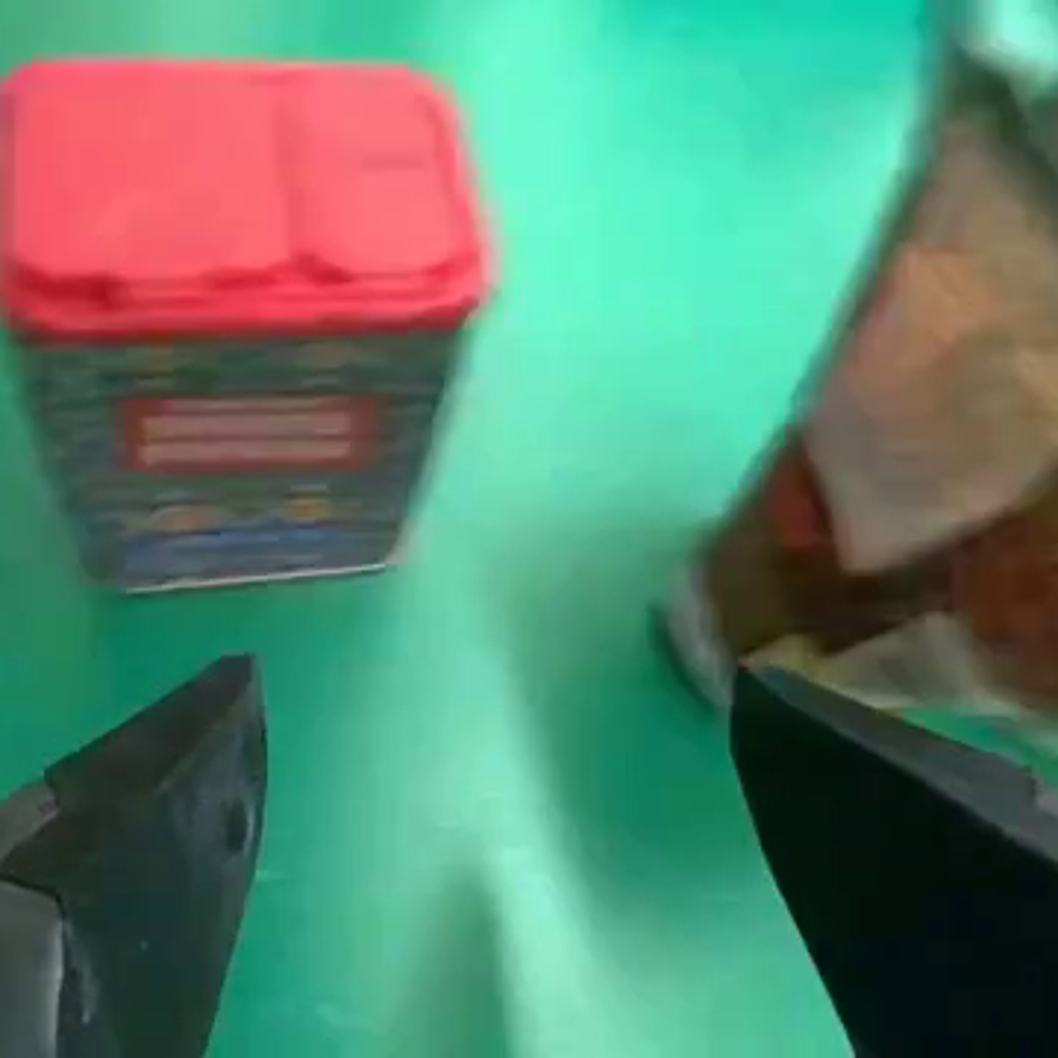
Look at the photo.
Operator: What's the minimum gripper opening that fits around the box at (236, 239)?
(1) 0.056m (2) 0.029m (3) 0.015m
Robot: 1
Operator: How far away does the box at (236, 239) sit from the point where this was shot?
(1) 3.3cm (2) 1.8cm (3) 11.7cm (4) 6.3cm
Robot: 3
